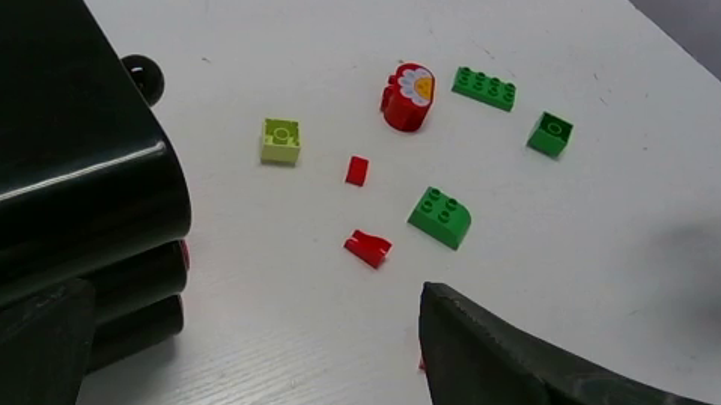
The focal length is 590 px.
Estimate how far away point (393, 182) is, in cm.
52.4
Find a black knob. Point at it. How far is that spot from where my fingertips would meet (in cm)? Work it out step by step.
Where the fingertips would meet: at (253, 295), depth ≈ 14.9 cm
Black knob: at (151, 79), depth ≈ 32.6 cm
Forward = object depth - fingertip depth = 32.6 - 14.9 = 17.7 cm
Right of the fingertips ≈ -6.3 cm
Down from the fingertips ≈ -9.9 cm
Total distance = √(forward² + right² + down²) = √(17.7² + (-6.3)² + (-9.9)²) = 21.2 cm
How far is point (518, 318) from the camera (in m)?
0.465
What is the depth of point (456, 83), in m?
0.604
